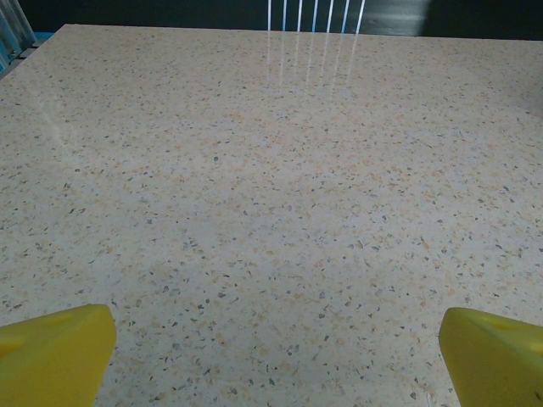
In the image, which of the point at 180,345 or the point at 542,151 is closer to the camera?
the point at 180,345

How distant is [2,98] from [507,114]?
0.46 meters

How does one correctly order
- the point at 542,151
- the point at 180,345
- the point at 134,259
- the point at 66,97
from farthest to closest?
the point at 66,97 → the point at 542,151 → the point at 134,259 → the point at 180,345

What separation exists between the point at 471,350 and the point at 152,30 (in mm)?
456

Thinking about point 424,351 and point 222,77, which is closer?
point 424,351

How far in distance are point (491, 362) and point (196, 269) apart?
0.15 m

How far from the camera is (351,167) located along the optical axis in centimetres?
24.7

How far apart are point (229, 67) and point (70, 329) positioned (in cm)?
32.1

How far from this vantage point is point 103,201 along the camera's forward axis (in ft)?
0.72

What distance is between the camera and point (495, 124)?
0.29 meters

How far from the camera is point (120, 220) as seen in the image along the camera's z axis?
0.21 metres

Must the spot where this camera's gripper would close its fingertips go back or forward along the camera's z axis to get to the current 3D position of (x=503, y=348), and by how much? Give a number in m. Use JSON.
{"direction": "back", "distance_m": 0.024}

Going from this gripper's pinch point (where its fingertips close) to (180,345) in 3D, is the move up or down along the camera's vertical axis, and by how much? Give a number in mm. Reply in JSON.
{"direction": "down", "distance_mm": 35}

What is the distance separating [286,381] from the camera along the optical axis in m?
0.15

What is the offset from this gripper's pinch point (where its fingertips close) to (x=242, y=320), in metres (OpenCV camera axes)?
(-0.016, 0.026, 0.075)

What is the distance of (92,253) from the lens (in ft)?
0.63

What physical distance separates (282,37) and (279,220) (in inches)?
11.14

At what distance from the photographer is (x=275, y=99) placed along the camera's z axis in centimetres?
30.7

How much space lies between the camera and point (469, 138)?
0.903 feet

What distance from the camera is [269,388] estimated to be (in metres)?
0.15

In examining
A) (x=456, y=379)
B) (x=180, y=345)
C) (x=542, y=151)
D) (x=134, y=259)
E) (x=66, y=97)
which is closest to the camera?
(x=456, y=379)

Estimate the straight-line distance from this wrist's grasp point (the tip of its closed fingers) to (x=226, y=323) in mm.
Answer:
82

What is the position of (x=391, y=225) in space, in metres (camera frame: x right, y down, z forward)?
(0.077, 0.014, 0.211)

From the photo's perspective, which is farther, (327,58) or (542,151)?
(327,58)

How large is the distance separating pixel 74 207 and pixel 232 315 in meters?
0.13

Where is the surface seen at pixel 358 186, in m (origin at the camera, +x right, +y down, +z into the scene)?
(0.061, -0.011, 0.234)

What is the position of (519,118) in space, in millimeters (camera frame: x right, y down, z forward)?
(226, -77, 298)
